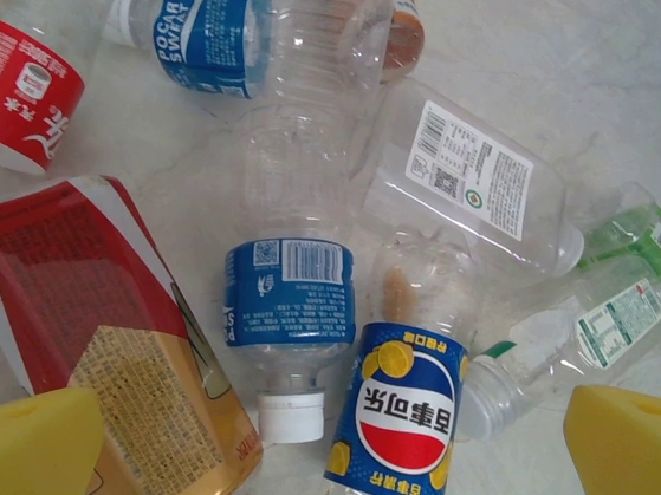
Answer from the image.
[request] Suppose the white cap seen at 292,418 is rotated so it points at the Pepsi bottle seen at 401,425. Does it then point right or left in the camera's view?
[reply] right
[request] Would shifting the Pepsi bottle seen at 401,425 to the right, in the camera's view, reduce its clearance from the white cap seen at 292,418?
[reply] no
